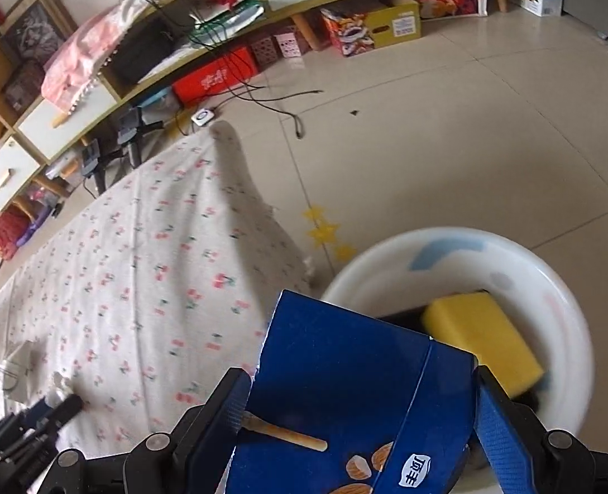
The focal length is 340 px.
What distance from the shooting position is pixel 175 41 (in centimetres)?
96.8

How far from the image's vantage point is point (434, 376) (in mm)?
94

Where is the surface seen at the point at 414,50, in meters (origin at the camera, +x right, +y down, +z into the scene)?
(0.312, -0.620, 0.903)

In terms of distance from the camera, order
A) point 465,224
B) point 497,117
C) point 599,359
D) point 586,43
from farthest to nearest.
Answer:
point 586,43, point 497,117, point 465,224, point 599,359

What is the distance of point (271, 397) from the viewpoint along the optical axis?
0.097m

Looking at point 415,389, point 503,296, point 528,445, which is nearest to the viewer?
point 528,445

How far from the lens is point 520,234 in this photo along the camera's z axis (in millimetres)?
515

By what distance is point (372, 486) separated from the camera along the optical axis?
8.7 centimetres

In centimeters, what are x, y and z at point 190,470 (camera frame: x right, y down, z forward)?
(-2.8, 4.9, 6.3)

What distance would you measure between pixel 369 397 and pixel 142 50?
1206 mm

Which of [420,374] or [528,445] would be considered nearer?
[528,445]

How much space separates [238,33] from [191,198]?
2.696ft

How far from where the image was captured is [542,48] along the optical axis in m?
0.777

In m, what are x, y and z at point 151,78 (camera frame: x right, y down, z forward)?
(-0.508, -0.545, 0.938)

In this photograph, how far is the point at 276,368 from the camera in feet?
0.325

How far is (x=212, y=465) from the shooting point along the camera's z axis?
7.5 centimetres

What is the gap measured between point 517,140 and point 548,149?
0.072 meters

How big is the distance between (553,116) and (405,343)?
33.16 inches

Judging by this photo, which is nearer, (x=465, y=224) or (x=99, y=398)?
(x=99, y=398)

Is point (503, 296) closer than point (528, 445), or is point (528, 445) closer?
point (528, 445)

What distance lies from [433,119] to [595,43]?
2.858 feet

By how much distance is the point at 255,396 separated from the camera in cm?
9.8

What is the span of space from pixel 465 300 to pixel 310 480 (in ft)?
0.641
